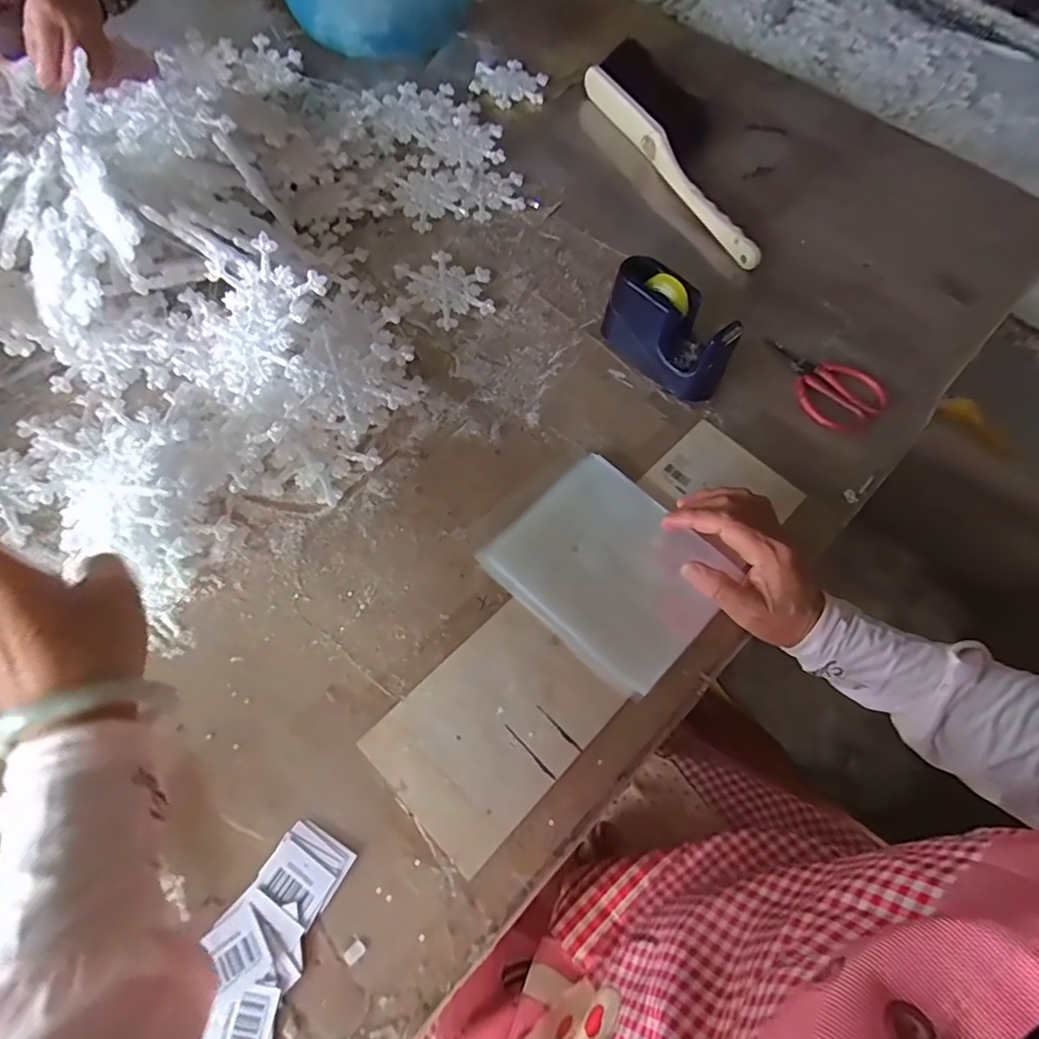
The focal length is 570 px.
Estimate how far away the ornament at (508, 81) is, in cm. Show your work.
Endpoints: (469, 84), (547, 84)
Real size ≈ 10.8 cm
Size in the image = 547 - 469 = 78 px
Depth = focal length · real size / size in the image = 570 · 10.8 / 78 = 78.9 cm
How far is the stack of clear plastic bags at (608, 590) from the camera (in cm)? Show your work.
Endpoints: (535, 502), (692, 641)
Real size ≈ 17.3 cm
Size in the image = √((692 - 535)² + (641 - 502)²) = 210 px
Depth = focal length · real size / size in the image = 570 · 17.3 / 210 = 47.0 cm
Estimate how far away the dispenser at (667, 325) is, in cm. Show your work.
Endpoints: (611, 288), (724, 371)
Real size ≈ 13.2 cm
Size in the image = √((724 - 611)² + (371 - 288)²) = 140 px
Depth = focal length · real size / size in the image = 570 · 13.2 / 140 = 53.7 cm
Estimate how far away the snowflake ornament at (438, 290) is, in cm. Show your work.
Endpoints: (397, 303), (494, 303)
Real size ≈ 9.9 cm
Size in the image = 494 - 397 = 97 px
Depth = focal length · real size / size in the image = 570 · 9.9 / 97 = 58.2 cm
